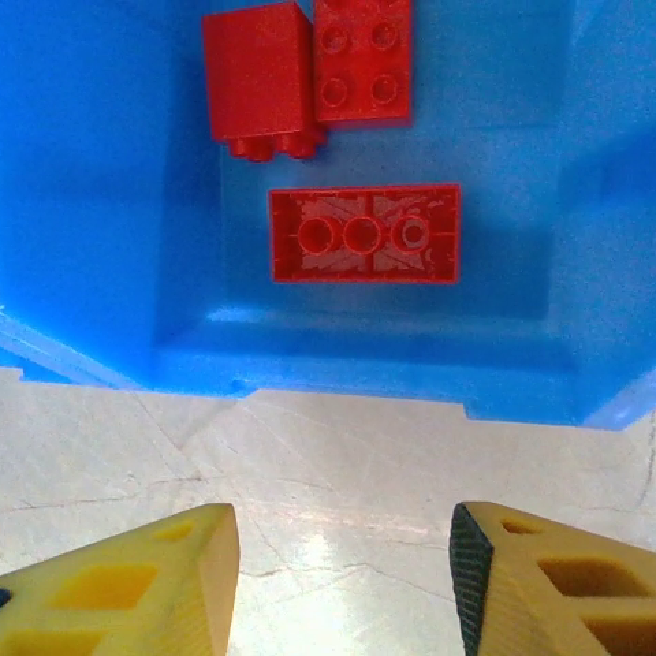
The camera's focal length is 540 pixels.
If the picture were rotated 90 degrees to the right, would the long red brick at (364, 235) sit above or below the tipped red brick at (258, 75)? Below
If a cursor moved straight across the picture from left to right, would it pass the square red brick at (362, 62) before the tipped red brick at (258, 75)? No
